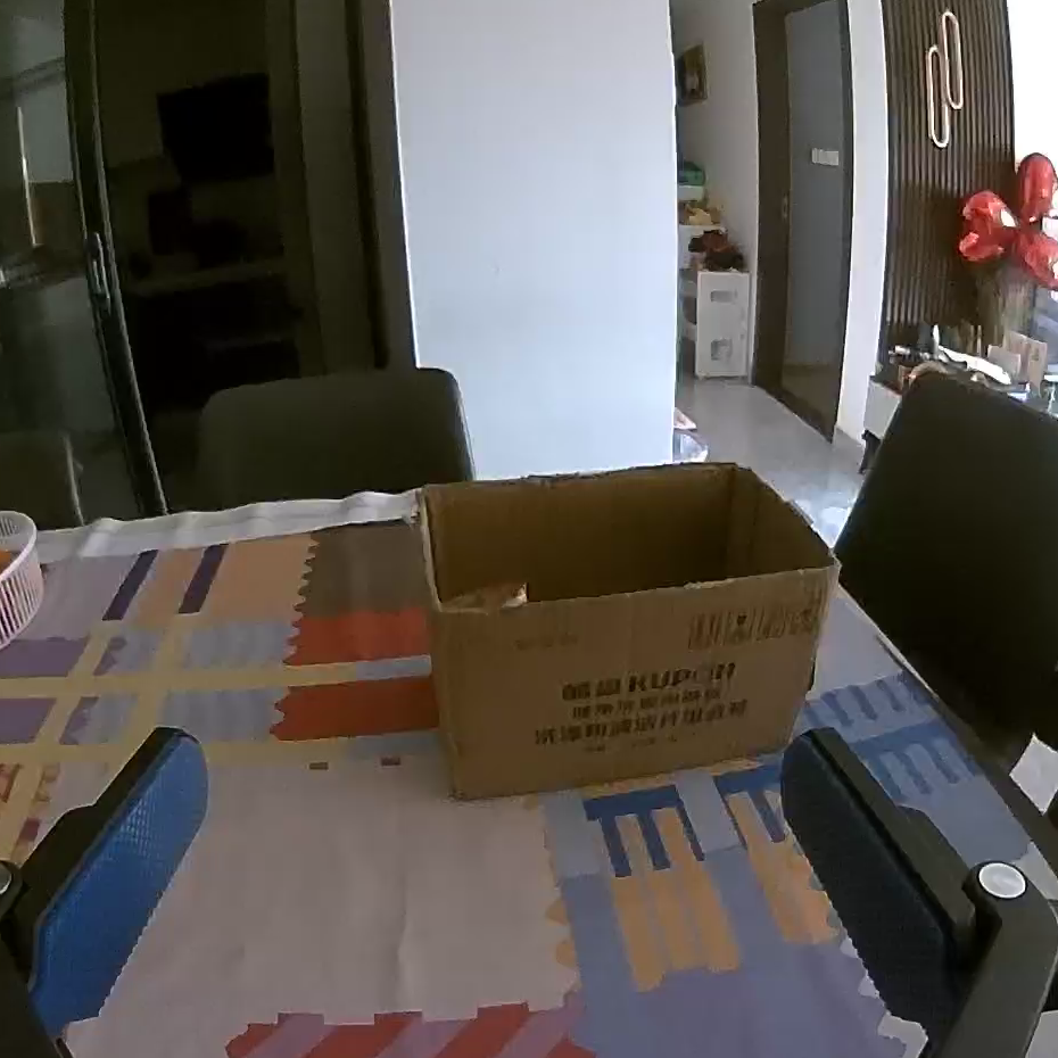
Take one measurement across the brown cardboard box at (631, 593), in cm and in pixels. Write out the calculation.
Physical size ≈ 20.1 cm
Edges: (620, 472), (649, 772)
Apparent size = sqrt((649 - 620)^2 + (772 - 472)^2) = 301 px
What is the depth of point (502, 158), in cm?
130.3
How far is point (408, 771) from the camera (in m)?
0.439
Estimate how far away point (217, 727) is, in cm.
47.8
